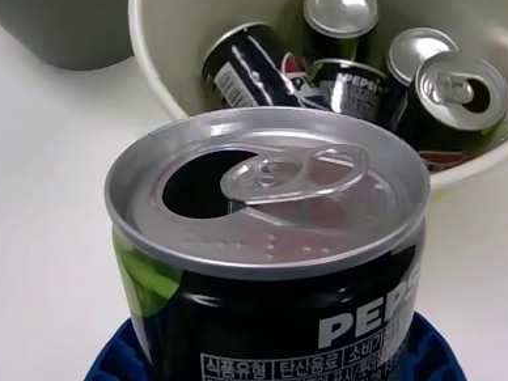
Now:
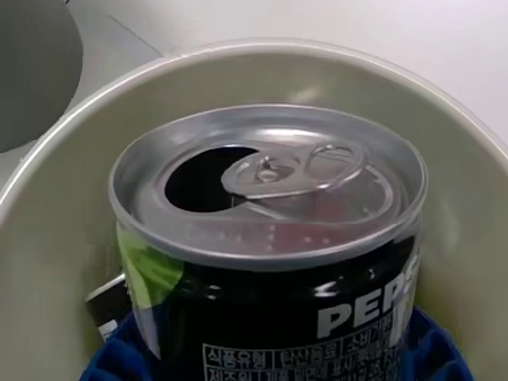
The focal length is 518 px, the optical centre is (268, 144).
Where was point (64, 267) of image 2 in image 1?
[190, 18]
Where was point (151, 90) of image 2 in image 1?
out of view
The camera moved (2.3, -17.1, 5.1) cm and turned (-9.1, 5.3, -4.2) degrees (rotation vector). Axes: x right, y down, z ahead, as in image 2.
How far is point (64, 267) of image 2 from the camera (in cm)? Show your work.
In image 1: (190, 18)
Lens distortion: small
With the camera's turn undone = (190, 18) rotated by (9.1, -5.3, 4.2) degrees = (148, -84)
Parallax in y = -84 - 267 = -351 px
Pixels from centre = -84 - 144 = -228 px
Depth = (focal length * move down - pixels from centre * move ahead) / parallax = (518 * (-17.1) - (-228) * 5.1) / (-351) = (-8857.8 - (-1162.8)) / (-351) = -7695 / (-351) = 21.9 cm
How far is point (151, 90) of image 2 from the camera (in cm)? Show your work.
In image 1: out of view, so can't triangulate
Estimated depth: about 19.3 cm
